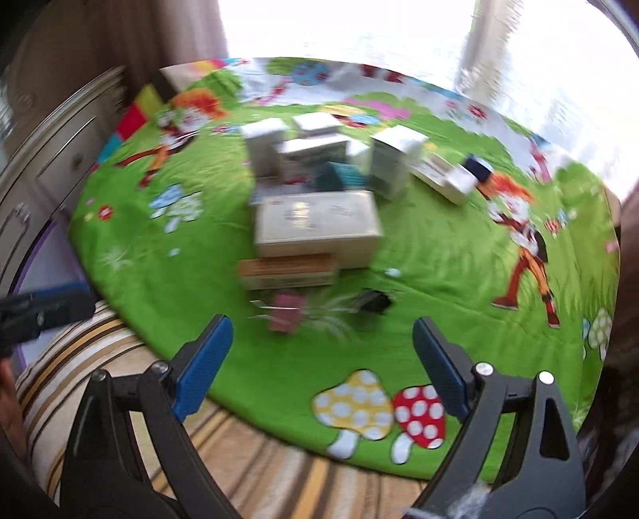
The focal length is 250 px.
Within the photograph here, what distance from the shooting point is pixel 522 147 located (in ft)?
1.157

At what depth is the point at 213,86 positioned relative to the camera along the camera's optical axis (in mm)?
412

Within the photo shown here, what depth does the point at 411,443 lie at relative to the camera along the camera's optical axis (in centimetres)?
13.7

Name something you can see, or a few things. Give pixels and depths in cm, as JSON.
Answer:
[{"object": "green play mat", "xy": [439, 256], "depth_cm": 23.4}]

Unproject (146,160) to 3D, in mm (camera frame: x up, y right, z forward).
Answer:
(156, -311, 331)

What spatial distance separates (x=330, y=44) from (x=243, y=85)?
23.5 cm

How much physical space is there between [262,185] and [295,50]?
1.677 ft

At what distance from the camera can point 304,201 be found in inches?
8.01

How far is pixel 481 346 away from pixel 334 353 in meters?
0.137

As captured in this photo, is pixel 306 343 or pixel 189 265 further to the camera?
pixel 189 265

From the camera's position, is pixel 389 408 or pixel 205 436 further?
pixel 389 408

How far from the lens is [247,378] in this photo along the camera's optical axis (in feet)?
0.553

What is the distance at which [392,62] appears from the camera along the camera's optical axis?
0.445m

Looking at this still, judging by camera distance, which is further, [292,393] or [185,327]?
[185,327]

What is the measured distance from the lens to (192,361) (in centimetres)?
7.3

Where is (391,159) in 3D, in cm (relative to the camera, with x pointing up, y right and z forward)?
(9.1, 7.1, 23.4)

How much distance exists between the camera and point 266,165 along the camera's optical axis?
23.5 cm

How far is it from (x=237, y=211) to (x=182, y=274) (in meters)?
0.094
